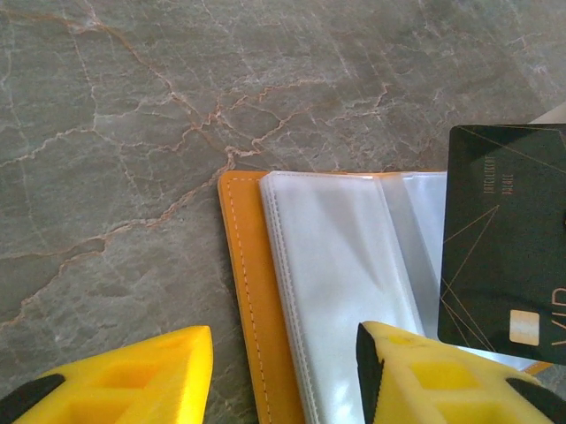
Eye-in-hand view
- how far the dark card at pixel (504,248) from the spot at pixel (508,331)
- Around 0.029 m.
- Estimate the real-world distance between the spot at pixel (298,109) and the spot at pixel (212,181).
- Around 0.056 m.
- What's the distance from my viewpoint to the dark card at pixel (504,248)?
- Around 0.125 m.
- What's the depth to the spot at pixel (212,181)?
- Around 0.124 m.
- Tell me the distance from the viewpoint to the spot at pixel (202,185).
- Around 0.121 m.
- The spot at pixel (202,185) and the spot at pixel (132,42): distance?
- Around 0.060 m.
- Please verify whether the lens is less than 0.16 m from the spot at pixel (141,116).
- Yes.
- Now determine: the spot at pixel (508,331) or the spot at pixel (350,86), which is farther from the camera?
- The spot at pixel (350,86).
